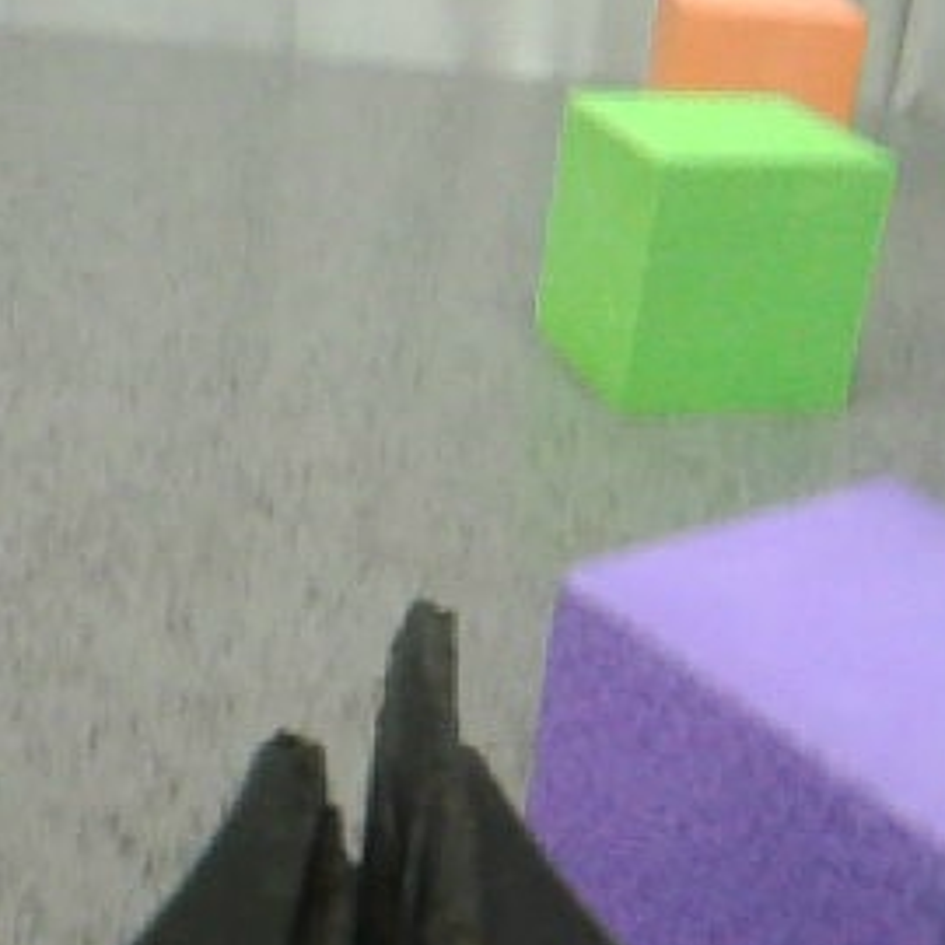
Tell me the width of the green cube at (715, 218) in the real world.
~0.081 m
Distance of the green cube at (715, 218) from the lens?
~0.388 m
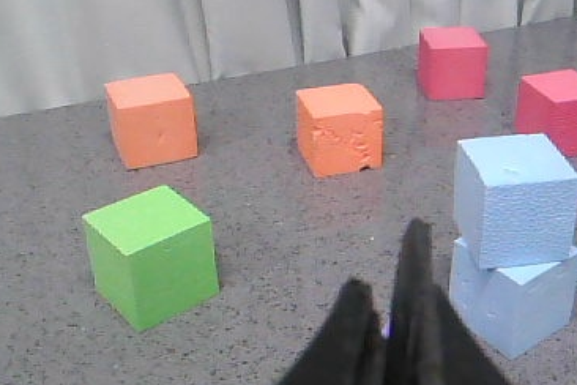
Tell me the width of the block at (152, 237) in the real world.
~0.087 m
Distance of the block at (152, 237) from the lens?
~0.489 m
